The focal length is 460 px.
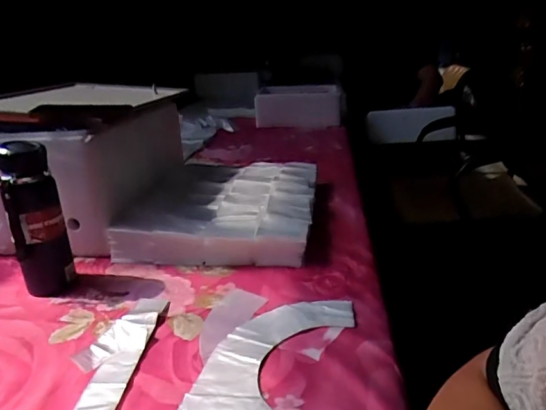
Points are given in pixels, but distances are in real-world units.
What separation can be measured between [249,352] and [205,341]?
0.063m

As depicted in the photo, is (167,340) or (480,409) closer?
(480,409)

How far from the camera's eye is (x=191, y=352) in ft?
1.905

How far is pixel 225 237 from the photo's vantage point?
2.493 feet

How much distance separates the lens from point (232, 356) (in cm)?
56.7

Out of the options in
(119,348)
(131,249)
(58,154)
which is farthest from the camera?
(131,249)

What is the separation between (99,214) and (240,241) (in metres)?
0.245

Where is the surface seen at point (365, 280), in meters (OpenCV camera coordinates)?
(0.152, 0.124, 0.749)

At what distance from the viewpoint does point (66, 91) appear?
1027mm

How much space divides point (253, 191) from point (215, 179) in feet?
0.407

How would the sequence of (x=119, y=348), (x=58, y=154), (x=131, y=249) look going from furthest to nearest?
(x=131, y=249) → (x=58, y=154) → (x=119, y=348)

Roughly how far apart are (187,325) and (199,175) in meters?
0.468

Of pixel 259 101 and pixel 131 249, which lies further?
pixel 259 101

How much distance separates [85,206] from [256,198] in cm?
31.4

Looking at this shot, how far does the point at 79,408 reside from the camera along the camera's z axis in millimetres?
497

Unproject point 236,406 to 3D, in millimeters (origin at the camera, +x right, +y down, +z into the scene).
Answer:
(-39, 217, 490)

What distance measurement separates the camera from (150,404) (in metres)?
0.505

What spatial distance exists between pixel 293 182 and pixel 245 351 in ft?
1.604

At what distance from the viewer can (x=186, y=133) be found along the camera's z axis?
1.734m

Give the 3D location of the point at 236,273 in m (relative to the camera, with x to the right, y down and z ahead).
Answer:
(-0.061, 0.114, 0.763)

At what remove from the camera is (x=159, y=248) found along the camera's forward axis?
30.90 inches

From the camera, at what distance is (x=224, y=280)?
0.741 metres

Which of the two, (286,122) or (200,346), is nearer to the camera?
(200,346)
